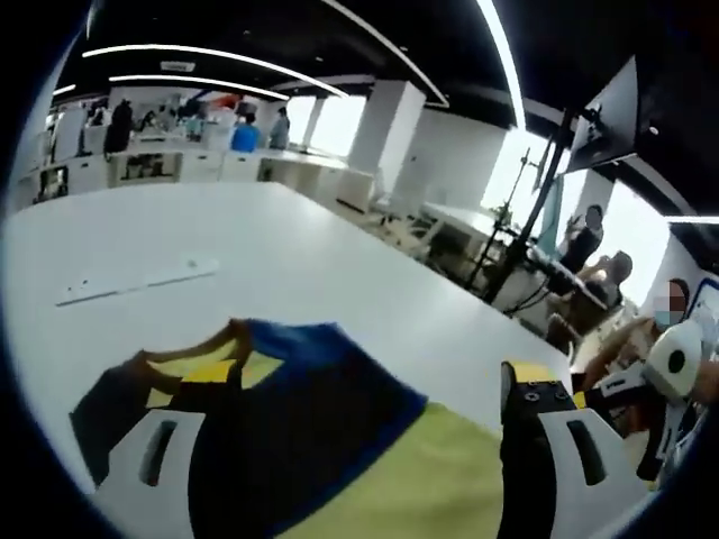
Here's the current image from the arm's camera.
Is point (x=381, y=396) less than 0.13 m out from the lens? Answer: No
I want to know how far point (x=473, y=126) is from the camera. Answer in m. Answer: Around 3.59 m
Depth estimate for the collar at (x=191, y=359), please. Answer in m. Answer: Around 0.17 m
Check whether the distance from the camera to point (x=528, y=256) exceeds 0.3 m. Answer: Yes
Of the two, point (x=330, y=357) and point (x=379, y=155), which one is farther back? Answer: Point (x=379, y=155)
